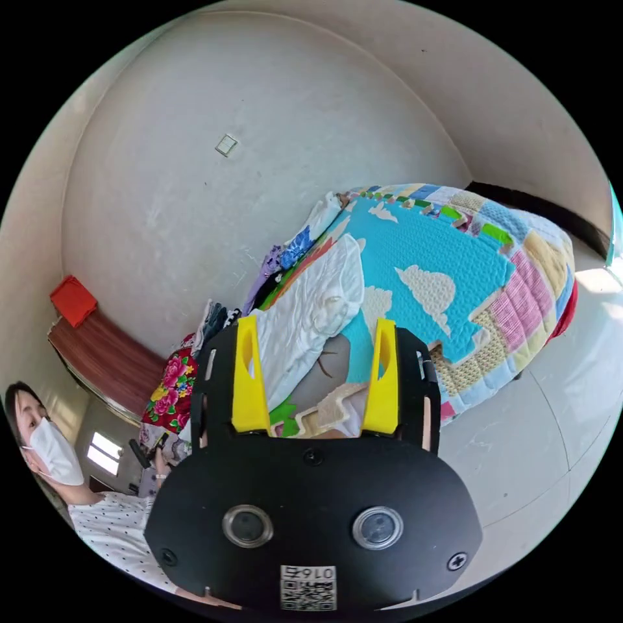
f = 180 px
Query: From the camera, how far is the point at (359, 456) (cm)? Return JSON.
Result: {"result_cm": 4.4}
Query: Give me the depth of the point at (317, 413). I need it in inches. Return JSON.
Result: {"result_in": 10.2}
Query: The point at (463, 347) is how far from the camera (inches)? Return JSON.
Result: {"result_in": 6.1}
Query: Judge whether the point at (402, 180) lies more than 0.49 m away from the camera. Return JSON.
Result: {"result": true}
